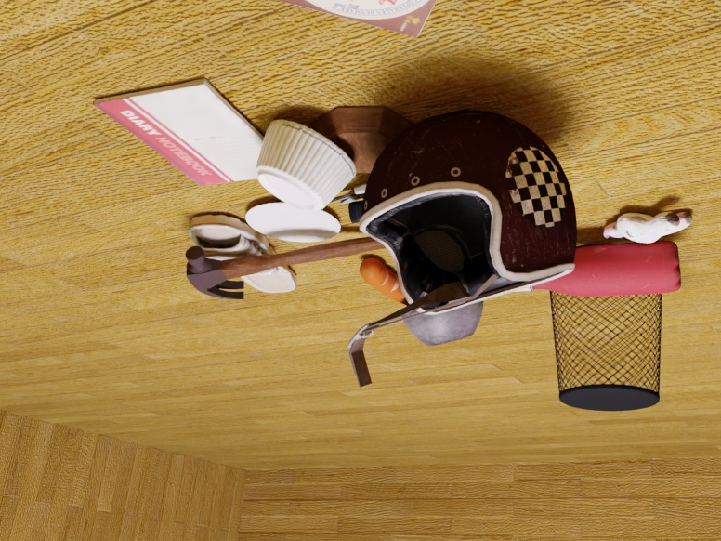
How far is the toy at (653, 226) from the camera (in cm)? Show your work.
Endpoints: (603, 229), (690, 224)
Actual size ≈ 11.8 cm
Size in pixels = √((690 - 603)² + (229 - 224)²) = 87 px
Focal length ≈ 850 px
Distance = focal length · actual size / size in pixels = 850 · 11.8 / 87 = 115.3 cm
